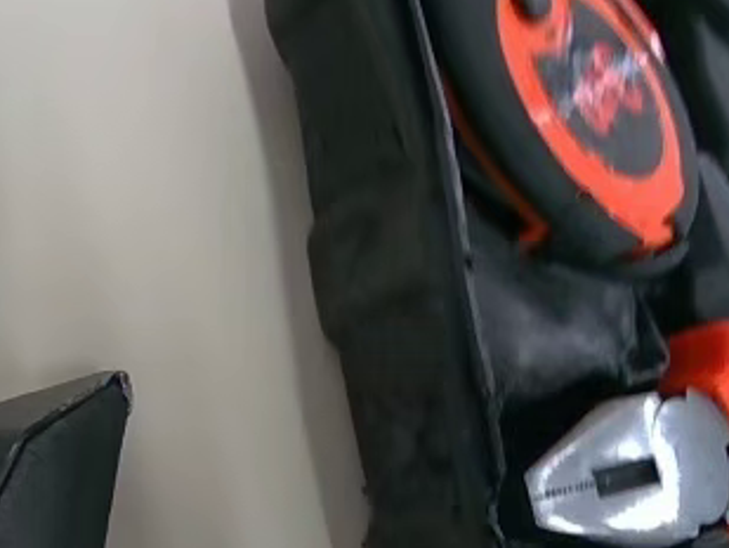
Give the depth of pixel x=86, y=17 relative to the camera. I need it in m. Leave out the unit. 0.130
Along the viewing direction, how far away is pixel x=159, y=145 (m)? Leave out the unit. 0.129
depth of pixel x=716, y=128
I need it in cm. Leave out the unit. 19.0
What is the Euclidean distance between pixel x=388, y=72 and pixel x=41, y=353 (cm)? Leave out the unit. 5.6
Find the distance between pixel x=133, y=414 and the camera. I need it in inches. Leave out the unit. 4.3
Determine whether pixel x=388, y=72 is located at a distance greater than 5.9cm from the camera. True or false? true
